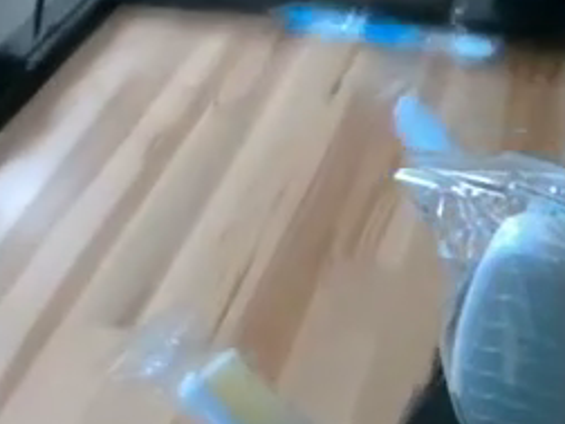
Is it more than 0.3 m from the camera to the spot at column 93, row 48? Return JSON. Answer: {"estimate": true}
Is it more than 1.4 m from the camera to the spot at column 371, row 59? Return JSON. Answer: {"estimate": false}
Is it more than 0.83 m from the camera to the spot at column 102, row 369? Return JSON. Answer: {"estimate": false}
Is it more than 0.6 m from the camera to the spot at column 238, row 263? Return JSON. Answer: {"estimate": false}
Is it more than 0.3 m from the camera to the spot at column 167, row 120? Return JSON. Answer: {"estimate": true}
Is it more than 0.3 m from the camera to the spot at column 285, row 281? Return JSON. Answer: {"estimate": true}
